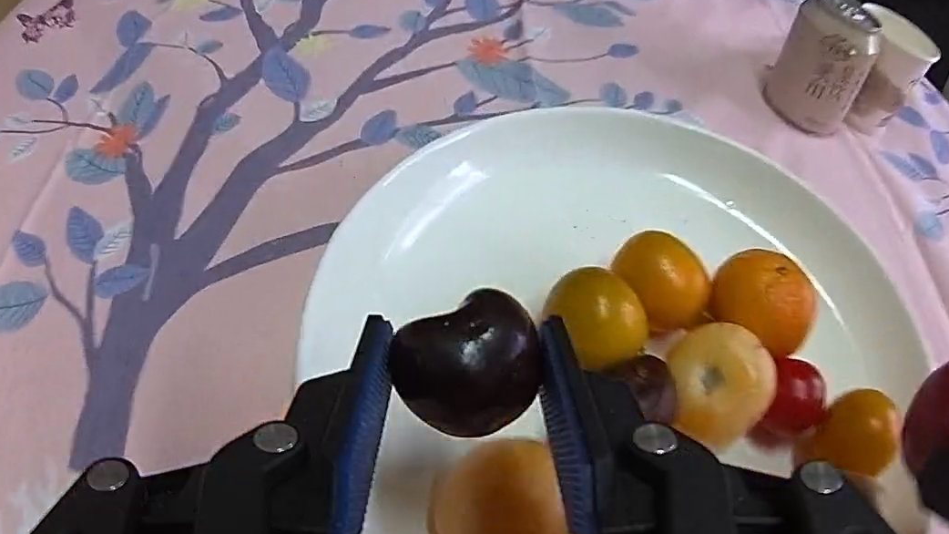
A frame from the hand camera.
need width of the dark plum
Roughly is fine. Use a full sentence.
Answer: The real-world width of the dark plum is close to 31 millimetres.
Which is nearer in depth, the white plate or the can? Use a full sentence.
Answer: For the white plate versus the can, closer to the camera is the white plate.
camera to the dark plum distance pls
Roughly is fine. Use a full sentence.
Answer: From the lens, the dark plum is about 105 millimetres away.
